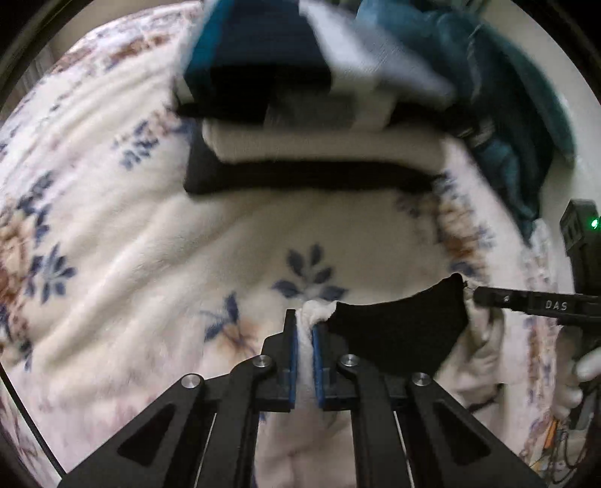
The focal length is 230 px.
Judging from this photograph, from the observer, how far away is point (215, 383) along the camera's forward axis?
0.070m

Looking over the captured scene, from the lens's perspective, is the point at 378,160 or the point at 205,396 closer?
the point at 205,396

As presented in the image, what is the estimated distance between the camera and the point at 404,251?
0.251m

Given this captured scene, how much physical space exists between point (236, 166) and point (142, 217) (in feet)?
0.335

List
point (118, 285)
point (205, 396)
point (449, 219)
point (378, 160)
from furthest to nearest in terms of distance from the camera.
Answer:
point (449, 219) → point (378, 160) → point (118, 285) → point (205, 396)

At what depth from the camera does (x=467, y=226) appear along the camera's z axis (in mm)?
316

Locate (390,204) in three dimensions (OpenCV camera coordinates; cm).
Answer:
(11.5, -6.6, 27.3)

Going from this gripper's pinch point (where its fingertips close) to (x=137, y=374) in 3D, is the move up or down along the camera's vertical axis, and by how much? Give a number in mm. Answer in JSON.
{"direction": "down", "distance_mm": 60}

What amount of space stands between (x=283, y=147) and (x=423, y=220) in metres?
0.213

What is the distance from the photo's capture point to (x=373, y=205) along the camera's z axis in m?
0.263

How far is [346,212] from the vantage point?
0.809ft

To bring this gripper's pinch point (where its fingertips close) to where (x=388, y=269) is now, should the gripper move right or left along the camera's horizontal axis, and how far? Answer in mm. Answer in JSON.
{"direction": "right", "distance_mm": 95}

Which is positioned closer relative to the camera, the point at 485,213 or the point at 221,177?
the point at 221,177

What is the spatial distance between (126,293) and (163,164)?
14.1cm

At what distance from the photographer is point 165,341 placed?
152 mm

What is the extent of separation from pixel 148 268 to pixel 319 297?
6.05 inches

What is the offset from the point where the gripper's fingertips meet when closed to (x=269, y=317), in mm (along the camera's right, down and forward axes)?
(-25, 16, 54)

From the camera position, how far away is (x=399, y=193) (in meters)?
0.288

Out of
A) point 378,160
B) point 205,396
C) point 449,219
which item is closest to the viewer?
point 205,396

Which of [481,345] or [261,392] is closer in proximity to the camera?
[261,392]

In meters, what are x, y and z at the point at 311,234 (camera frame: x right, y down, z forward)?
(0.011, -0.021, 0.224)

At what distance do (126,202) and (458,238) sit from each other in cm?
43.4

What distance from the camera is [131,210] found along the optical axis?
0.177 meters

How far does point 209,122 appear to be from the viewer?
0.159m

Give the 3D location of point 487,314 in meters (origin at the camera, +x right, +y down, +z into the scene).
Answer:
(0.211, 0.066, 0.191)

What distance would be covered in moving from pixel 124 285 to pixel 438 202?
413mm

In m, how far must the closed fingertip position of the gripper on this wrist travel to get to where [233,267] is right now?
0.086
